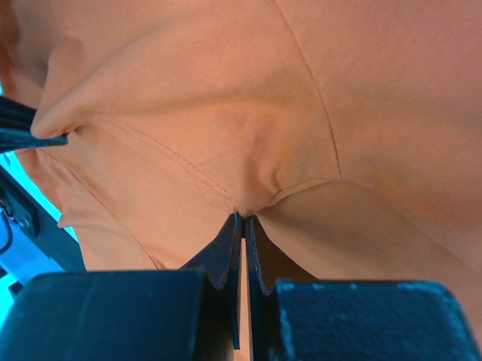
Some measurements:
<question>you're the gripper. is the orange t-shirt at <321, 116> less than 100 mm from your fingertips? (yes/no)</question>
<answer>Yes.</answer>
